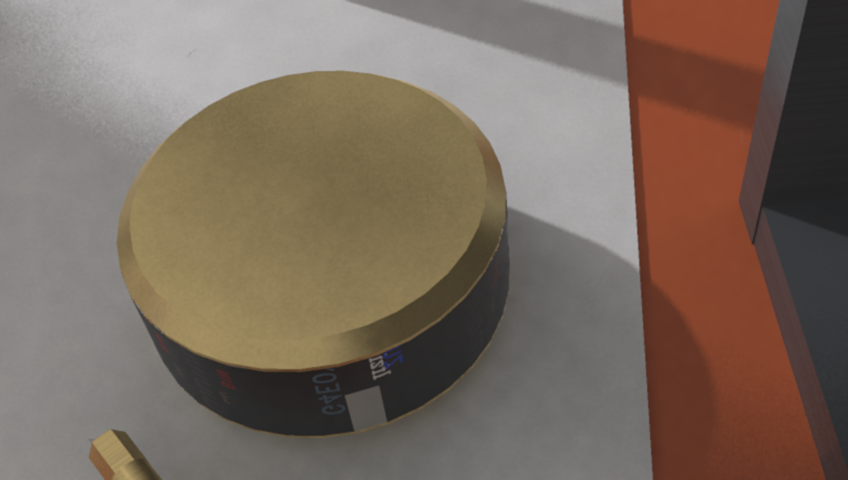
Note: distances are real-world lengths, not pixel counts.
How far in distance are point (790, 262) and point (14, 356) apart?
179 millimetres

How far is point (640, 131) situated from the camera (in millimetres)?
288

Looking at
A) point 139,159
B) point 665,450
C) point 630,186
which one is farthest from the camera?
point 139,159

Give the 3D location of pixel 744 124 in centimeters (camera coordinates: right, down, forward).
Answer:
(8.4, -3.0, 28.7)

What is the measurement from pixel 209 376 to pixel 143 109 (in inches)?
4.48

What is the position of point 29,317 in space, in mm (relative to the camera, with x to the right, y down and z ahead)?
(-95, 19, 264)

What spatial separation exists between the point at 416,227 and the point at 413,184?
1.2 cm

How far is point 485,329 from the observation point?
0.24m

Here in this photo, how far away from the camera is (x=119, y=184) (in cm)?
29.0

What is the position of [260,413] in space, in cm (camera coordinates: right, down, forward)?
(-3.4, 3.6, 22.6)

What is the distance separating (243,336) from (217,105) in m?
0.07

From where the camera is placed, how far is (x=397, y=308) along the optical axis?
0.21 meters

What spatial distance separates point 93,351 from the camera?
10.06 inches

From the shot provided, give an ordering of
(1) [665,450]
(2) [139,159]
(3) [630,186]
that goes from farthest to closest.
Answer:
(2) [139,159], (3) [630,186], (1) [665,450]

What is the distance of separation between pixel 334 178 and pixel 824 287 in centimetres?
10.8

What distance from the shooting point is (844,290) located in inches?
9.21

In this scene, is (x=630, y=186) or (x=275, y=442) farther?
(x=630, y=186)

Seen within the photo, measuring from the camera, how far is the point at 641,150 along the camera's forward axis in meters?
0.28

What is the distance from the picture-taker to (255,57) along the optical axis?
318 mm

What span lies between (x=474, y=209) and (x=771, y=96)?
69 millimetres

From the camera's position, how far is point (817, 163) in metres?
0.24

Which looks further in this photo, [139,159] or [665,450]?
[139,159]

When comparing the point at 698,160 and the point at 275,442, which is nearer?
the point at 275,442
